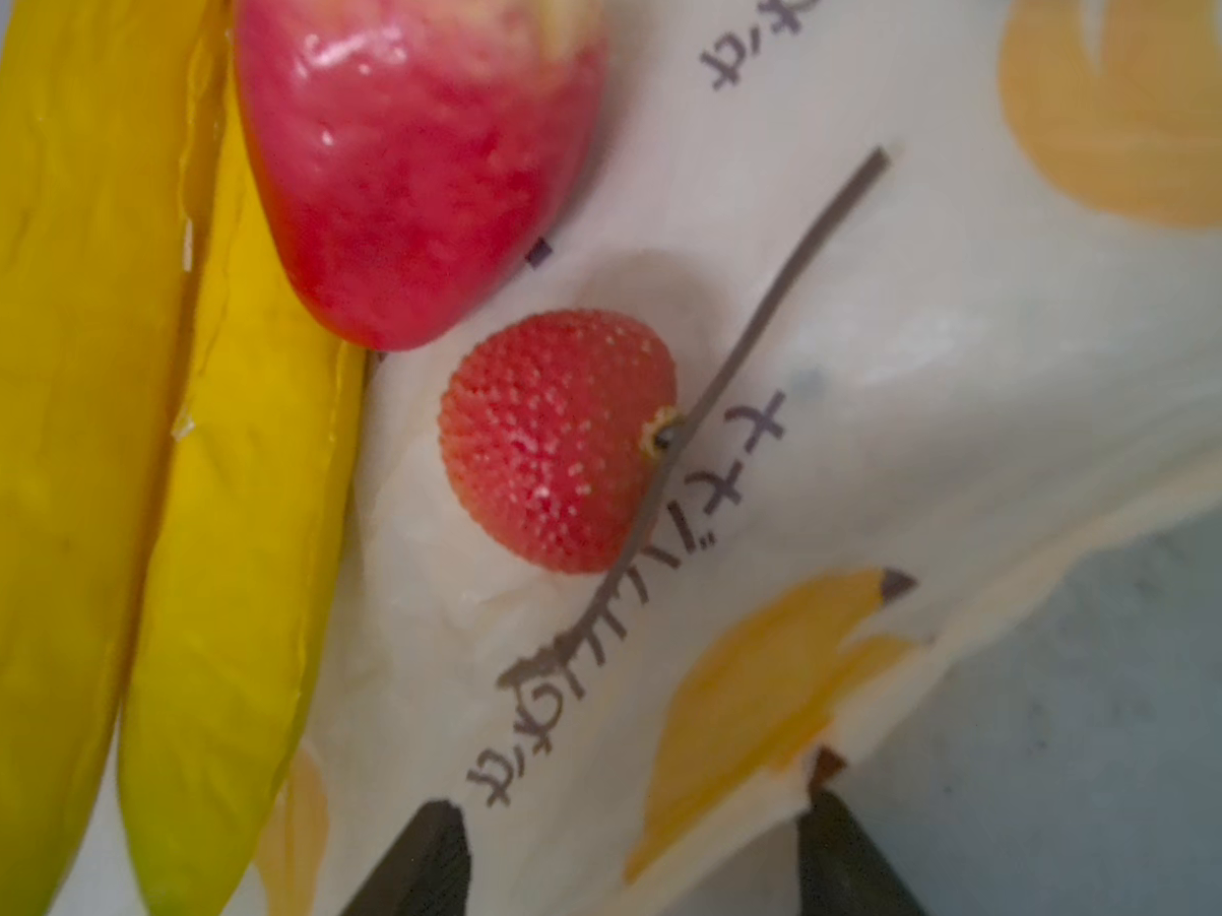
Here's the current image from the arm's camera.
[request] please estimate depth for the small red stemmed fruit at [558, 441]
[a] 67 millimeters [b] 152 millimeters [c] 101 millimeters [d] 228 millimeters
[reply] c
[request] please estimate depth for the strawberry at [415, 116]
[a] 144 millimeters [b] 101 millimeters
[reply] b
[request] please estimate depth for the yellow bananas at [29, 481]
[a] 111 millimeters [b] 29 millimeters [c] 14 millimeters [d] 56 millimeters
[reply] a
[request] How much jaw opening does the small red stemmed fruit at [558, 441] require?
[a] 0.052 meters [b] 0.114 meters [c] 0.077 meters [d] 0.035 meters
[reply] d
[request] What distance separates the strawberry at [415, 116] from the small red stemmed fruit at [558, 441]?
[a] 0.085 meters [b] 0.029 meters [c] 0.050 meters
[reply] c
